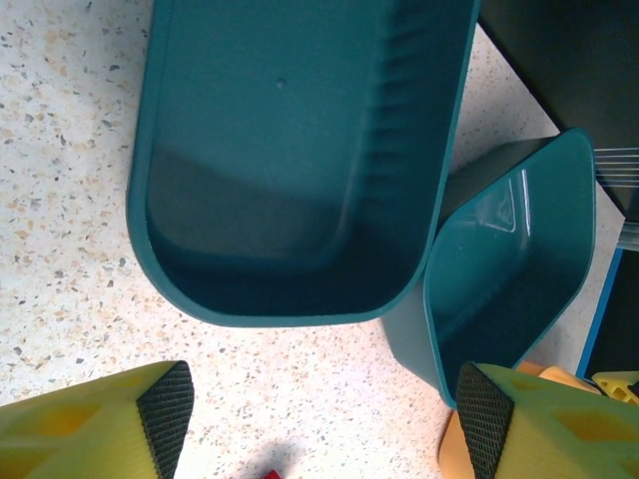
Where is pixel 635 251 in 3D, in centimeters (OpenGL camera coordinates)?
(53.0, -2.2, -64.4)

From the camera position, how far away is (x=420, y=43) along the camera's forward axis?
24.0 centimetres

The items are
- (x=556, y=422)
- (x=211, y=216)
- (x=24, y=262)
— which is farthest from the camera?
(x=211, y=216)

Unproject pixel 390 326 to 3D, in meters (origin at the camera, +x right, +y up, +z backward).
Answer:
(0.054, -0.066, -0.292)

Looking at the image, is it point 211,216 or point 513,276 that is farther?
point 513,276

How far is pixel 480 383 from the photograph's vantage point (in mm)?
81

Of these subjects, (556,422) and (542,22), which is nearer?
(556,422)

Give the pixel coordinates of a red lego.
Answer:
(271, 474)

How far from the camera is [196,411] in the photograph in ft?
0.749

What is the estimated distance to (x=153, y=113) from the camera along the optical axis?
127 mm

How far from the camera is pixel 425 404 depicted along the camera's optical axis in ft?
1.205

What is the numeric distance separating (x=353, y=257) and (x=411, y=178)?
6.3cm

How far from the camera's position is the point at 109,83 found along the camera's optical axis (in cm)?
17.4

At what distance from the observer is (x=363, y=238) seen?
0.258 m

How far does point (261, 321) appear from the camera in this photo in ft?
0.543

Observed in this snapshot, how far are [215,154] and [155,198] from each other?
0.039 metres

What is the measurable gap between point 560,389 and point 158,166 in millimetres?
184

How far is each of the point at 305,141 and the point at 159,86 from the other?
0.120 metres
